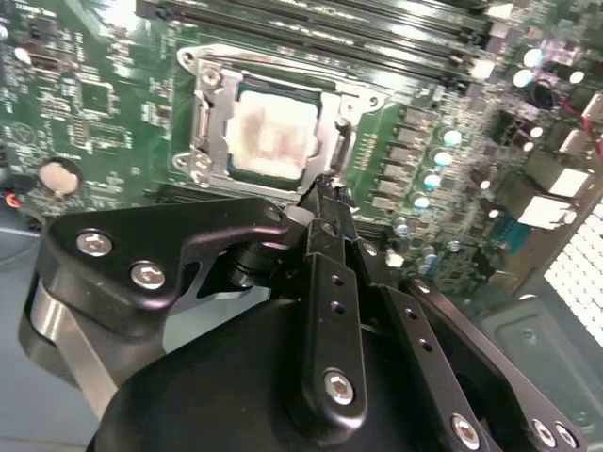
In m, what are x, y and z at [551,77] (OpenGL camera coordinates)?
(0.126, 0.073, -0.184)

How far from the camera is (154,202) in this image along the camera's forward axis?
0.208 m

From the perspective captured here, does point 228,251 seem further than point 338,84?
No

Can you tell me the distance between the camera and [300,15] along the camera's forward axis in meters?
0.167

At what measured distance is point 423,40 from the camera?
0.569 feet

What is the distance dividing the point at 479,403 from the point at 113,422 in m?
0.082

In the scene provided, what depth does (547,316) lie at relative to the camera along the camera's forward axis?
196 mm

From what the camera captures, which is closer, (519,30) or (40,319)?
(40,319)

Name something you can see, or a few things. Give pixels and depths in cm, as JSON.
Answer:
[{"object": "thin metal lever", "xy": [344, 151], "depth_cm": 20.2}, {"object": "cpu cover", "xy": [209, 127], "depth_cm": 19.2}]

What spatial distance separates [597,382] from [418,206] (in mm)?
115

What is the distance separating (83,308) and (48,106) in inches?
6.79

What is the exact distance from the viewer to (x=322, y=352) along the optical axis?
67mm

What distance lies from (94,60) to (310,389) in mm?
189

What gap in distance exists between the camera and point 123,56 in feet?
0.584

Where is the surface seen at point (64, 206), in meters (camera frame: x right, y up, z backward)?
(-0.142, 0.011, -0.224)

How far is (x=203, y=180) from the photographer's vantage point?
8.34 inches

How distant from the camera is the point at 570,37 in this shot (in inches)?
6.89
